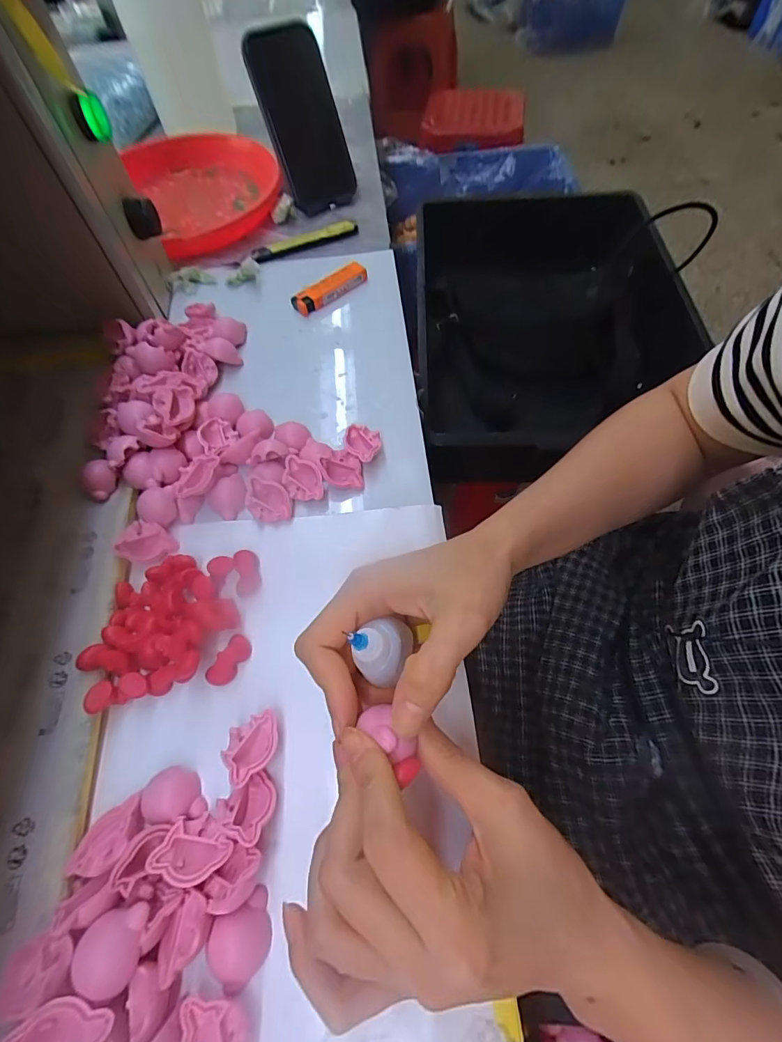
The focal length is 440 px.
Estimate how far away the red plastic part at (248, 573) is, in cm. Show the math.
Endpoints: (243, 550), (249, 596)
Physical size ≈ 3.1 cm
Size in the image = √((249 - 243)² + (596 - 550)²) = 46 px
Distance from the camera = focal length × physical size / size in the image = 440 × 3.1 / 46 = 29.7 cm
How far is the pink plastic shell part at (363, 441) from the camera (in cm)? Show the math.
Endpoints: (363, 425), (363, 463)
Physical size ≈ 3.0 cm
Size in the image = 463 - 425 = 38 px
Distance from the camera = focal length × physical size / size in the image = 440 × 3.0 / 38 = 34.7 cm
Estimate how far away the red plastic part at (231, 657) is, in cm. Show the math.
Endpoints: (246, 637), (212, 685)
Physical size ≈ 3.6 cm
Size in the image = √((246 - 212)² + (685 - 637)²) = 59 px
Distance from the camera = focal length × physical size / size in the image = 440 × 3.6 / 59 = 26.8 cm
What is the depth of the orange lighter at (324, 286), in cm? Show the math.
Endpoints: (294, 309), (365, 268)
Physical size ≈ 8.1 cm
Size in the image = √((365 - 294)² + (309 - 268)²) = 82 px
Distance from the camera = focal length × physical size / size in the image = 440 × 8.1 / 82 = 43.5 cm
